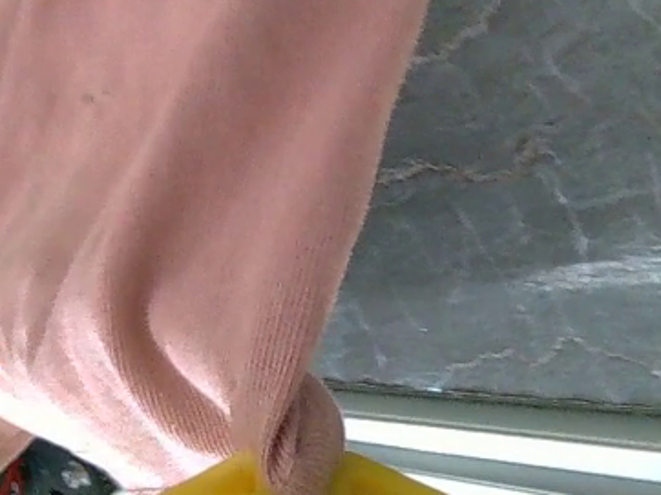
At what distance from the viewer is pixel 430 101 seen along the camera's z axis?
0.605 ft

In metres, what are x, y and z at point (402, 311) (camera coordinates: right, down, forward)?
(0.021, 0.019, 0.214)

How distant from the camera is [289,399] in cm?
8.7

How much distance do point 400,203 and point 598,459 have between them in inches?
3.33

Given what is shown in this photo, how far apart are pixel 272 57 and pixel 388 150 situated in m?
0.071

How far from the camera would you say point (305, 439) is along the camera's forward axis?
8.7 cm

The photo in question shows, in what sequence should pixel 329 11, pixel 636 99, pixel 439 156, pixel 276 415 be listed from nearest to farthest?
1. pixel 276 415
2. pixel 329 11
3. pixel 636 99
4. pixel 439 156

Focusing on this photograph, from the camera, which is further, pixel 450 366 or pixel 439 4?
pixel 450 366

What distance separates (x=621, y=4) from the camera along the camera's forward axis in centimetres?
15.0

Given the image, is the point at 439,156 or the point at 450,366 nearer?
the point at 439,156

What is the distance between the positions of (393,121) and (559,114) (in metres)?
0.045

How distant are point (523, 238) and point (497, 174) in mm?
18

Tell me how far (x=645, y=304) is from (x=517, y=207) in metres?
0.037

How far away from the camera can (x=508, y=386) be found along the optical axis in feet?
0.659

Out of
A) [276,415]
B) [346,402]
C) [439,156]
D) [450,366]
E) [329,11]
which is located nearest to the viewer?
[276,415]

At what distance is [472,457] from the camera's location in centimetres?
21.4

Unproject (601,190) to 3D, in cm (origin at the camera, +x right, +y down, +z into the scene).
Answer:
(6.3, -1.3, 16.7)

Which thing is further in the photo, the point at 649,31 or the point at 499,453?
the point at 499,453

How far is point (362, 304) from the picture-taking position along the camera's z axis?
222 mm

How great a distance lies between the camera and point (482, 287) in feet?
0.640

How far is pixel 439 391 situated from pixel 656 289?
73 mm

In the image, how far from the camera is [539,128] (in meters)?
0.170

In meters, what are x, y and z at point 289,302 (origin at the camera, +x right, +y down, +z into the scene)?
(-0.005, 0.007, 0.092)
